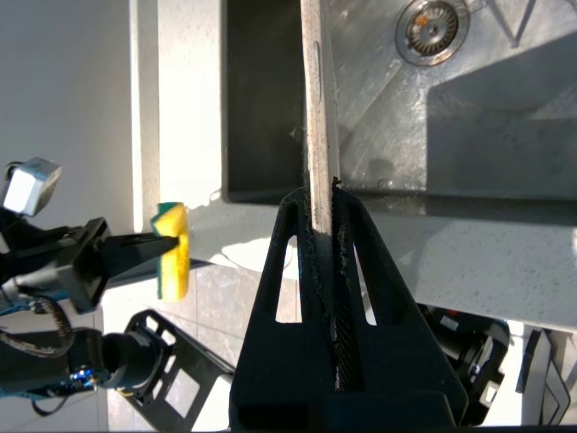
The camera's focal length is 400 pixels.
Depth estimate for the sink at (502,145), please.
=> Around 58.1 cm.
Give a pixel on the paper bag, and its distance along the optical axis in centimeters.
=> Paper bag not visible.
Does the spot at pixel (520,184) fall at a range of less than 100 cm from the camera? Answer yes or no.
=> Yes.
